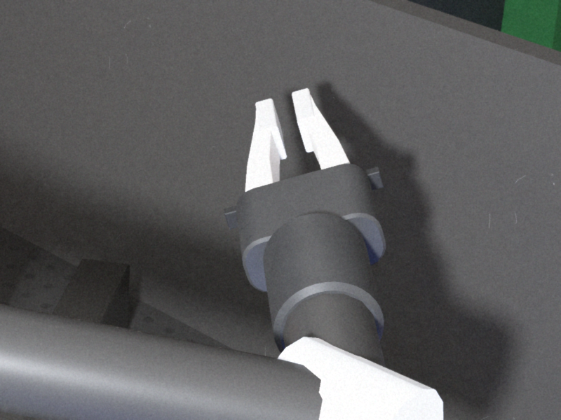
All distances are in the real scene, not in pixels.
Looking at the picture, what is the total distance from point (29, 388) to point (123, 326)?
1.666 ft

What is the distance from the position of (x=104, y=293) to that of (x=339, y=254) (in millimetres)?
376

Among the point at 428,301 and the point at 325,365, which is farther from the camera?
the point at 428,301

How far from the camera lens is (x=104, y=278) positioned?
1170mm

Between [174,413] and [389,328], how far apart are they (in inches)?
16.19

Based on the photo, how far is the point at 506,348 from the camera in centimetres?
103.2

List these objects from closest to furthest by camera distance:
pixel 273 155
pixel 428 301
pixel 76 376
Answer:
pixel 76 376, pixel 273 155, pixel 428 301

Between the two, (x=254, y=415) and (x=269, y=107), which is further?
(x=269, y=107)

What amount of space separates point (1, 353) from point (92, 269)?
496mm

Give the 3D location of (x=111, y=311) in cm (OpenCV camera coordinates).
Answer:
(-11.6, 7.0, 114.3)

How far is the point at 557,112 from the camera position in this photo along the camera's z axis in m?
0.957

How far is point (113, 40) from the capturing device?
119.7cm

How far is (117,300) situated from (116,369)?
469 mm

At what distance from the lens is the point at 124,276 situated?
1.177m

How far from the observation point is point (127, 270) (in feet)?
3.887

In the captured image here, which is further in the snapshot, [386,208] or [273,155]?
[386,208]

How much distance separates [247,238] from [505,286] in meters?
0.228

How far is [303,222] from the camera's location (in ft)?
2.727

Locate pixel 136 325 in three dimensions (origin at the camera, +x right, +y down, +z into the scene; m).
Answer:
(-0.106, 0.085, 1.225)

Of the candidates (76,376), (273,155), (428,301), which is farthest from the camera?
(428,301)

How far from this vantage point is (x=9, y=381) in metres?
0.686

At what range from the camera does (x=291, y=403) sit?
2.327ft

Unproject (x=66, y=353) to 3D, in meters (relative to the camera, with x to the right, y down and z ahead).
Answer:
(-0.089, 0.060, 0.691)
